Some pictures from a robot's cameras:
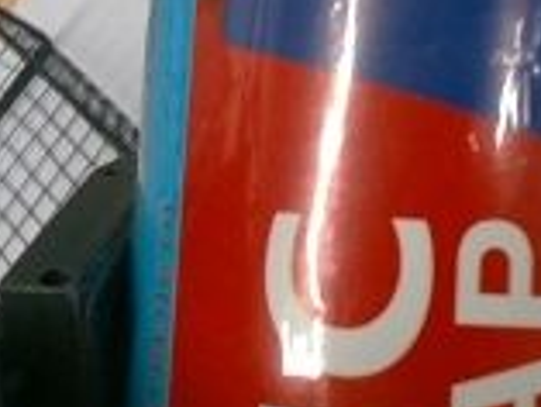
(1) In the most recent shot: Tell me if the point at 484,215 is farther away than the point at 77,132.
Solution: no
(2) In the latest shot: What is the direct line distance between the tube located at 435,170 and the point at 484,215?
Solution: I get 5 mm.
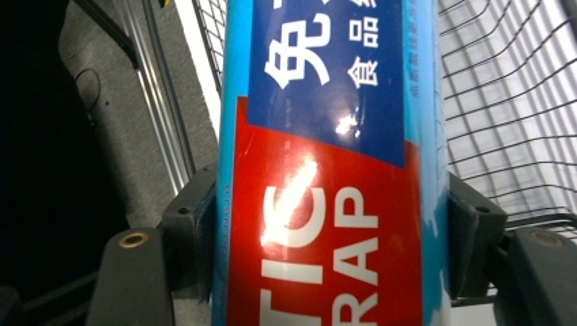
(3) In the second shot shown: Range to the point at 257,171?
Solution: Around 67 mm.
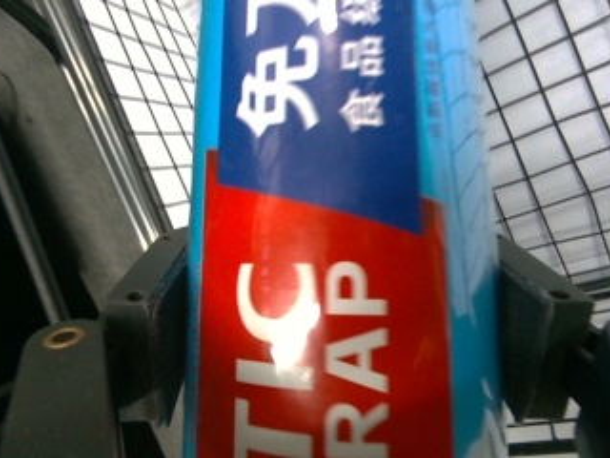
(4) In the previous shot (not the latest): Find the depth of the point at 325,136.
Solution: The point at 325,136 sits about 63 mm away.
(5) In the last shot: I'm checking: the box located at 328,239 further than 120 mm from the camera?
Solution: no
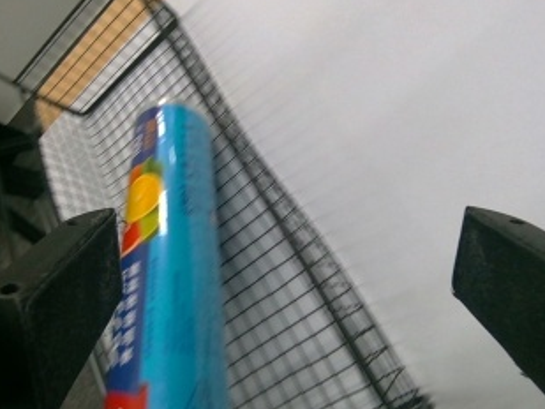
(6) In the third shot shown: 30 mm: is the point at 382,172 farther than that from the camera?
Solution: yes
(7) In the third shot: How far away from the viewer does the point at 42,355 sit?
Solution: Estimated at 61 mm.
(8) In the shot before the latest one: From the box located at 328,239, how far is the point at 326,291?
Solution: I'd say 8 mm.
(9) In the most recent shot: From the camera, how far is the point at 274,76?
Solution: 301 mm, roughly.
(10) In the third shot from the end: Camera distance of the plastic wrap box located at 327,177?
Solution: About 62 mm.
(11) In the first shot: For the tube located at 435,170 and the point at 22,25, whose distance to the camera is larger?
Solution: The point at 22,25 is further.
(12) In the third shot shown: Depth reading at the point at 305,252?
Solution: 63 mm.
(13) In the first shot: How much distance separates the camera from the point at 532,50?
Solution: It's 60 mm away.
